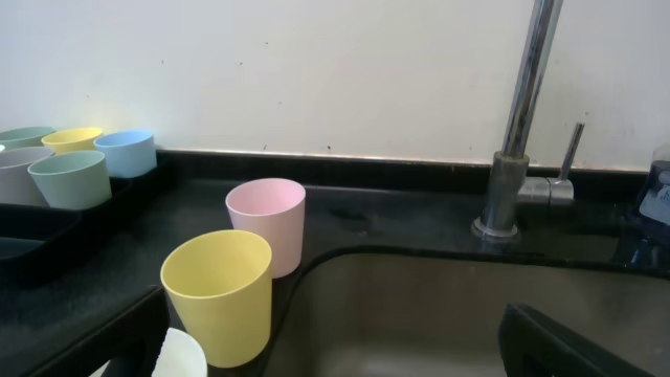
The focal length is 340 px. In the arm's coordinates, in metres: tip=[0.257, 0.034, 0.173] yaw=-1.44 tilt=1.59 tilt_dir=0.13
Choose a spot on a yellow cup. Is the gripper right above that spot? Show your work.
Yellow cup: pixel (215, 270)
Going straight down, the gripper lands: below the image
Error right in the image ≈ -0.105 m
Error up in the image ≈ 0.146 m
Image right, in the arm's axes = (cos(yaw), sin(yaw)) = (cos(-1.44), sin(-1.44)) = (0.130, -0.991)
Image up, in the arm's axes = (-sin(yaw), cos(yaw)) = (0.991, 0.130)
Move = error right * image right + error up * image up = -0.105 * (0.130, -0.991) + 0.146 * (0.991, 0.130) = (0.131, 0.123) m
New position = tip + move = (0.257, 0.034) + (0.131, 0.123) = (0.388, 0.157) m
Length of the move = sqrt(0.131^2 + 0.123^2) = 0.180 m
Lined up (within 0.02 m)? 0.180 >= 0.02, so no
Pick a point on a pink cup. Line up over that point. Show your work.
Pink cup: pixel (266, 200)
Going straight down, the gripper lands: below the image
Error right in the image ≈ -0.081 m
Error up in the image ≈ 0.248 m
Image right, in the arm's axes = (cos(yaw), sin(yaw)) = (cos(-1.44), sin(-1.44)) = (0.130, -0.991)
Image up, in the arm's axes = (-sin(yaw), cos(yaw)) = (0.991, 0.130)
Move = error right * image right + error up * image up = -0.081 * (0.130, -0.991) + 0.248 * (0.991, 0.130) = (0.235, 0.113) m
New position = tip + move = (0.257, 0.034) + (0.235, 0.113) = (0.492, 0.147) m
Length of the move = sqrt(0.235^2 + 0.113^2) = 0.261 m
Already lined up (within 0.02 m)? 0.261 >= 0.02, so no
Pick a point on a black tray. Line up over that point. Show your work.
Black tray: pixel (73, 235)
Going straight down, the gripper lands: below the image
Error right in the image ≈ -0.295 m
Error up in the image ≈ 0.232 m
Image right, in the arm's axes = (cos(yaw), sin(yaw)) = (cos(-1.44), sin(-1.44)) = (0.130, -0.991)
Image up, in the arm's axes = (-sin(yaw), cos(yaw)) = (0.991, 0.130)
Move = error right * image right + error up * image up = -0.295 * (0.130, -0.991) + 0.232 * (0.991, 0.130) = (0.192, 0.323) m
New position = tip + move = (0.257, 0.034) + (0.192, 0.323) = (0.449, 0.357) m
Length of the move = sqrt(0.192^2 + 0.323^2) = 0.376 m
Already lined up (within 0.02 m)? 0.376 >= 0.02, so no
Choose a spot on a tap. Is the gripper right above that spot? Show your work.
Tap: pixel (513, 189)
Going straight down, the gripper lands: below the image
Error right in the image ≈ 0.192 m
Error up in the image ≈ 0.277 m
Image right, in the arm's axes = (cos(yaw), sin(yaw)) = (cos(-1.44), sin(-1.44)) = (0.130, -0.991)
Image up, in the arm's axes = (-sin(yaw), cos(yaw)) = (0.991, 0.130)
Move = error right * image right + error up * image up = 0.192 * (0.130, -0.991) + 0.277 * (0.991, 0.130) = (0.299, -0.154) m
New position = tip + move = (0.257, 0.034) + (0.299, -0.154) = (0.556, -0.120) m
Length of the move = sqrt(0.299^2 + (-0.154)^2) = 0.336 m
Lined up (within 0.02 m)? 0.336 >= 0.02, so no
